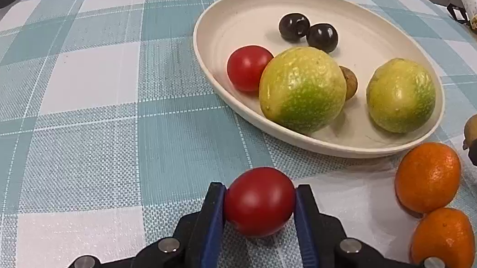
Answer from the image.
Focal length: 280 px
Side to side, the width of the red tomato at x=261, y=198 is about 27 mm.
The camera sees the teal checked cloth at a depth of 151 mm.
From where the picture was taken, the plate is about 236 mm away.
